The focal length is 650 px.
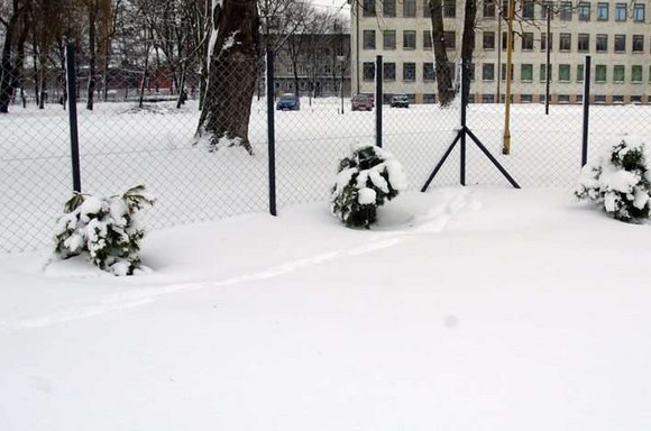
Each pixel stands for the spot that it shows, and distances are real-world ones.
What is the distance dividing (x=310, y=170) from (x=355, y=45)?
5775cm

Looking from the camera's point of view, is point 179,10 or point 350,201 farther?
point 179,10

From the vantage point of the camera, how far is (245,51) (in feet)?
32.4

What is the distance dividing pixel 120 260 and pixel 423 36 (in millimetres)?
62695

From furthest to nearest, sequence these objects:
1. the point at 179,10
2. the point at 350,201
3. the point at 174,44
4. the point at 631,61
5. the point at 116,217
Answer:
the point at 631,61 → the point at 174,44 → the point at 179,10 → the point at 350,201 → the point at 116,217

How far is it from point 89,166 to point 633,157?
23.5ft

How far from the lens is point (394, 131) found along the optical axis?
12.4 metres

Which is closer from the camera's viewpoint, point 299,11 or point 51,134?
point 51,134

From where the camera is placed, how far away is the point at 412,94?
60526mm

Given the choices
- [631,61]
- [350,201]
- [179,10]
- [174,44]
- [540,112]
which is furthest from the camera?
[631,61]

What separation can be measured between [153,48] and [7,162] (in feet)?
119

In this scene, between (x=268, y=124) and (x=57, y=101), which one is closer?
(x=268, y=124)

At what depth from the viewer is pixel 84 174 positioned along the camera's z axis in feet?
29.3

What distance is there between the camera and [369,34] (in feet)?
213

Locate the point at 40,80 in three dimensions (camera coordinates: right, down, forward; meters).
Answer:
(-9.37, -4.49, 22.21)

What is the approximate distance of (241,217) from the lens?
6.81 m

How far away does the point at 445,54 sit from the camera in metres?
20.2

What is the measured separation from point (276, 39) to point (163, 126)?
2595 cm

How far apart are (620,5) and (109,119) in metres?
63.0

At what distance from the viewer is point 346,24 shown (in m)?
71.3

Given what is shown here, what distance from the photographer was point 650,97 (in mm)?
65280

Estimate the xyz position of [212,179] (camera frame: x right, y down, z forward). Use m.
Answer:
(-1.46, -0.48, 8.63)

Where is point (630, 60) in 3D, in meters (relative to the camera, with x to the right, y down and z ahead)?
(31.40, -16.03, 64.70)
